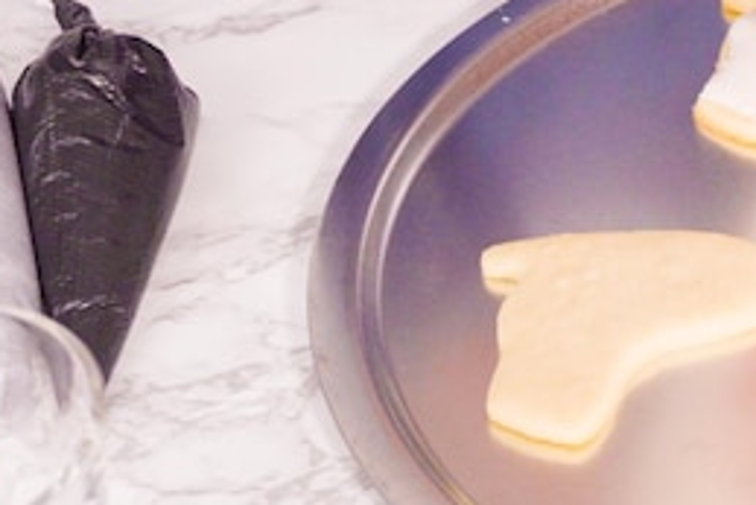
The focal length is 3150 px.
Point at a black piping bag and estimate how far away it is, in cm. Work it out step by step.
Pixel: (100, 170)
Opposite edges: (91, 13), (100, 369)
Size in pixels = √((100 − 91)² + (369 − 13)²) = 356 px
Physical size ≈ 11.0 cm
Depth = focal length × physical size / size in pixels = 3150 × 11.0 / 356 = 97.3 cm
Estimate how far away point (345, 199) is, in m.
0.987
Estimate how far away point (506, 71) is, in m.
1.049
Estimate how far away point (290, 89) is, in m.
1.041
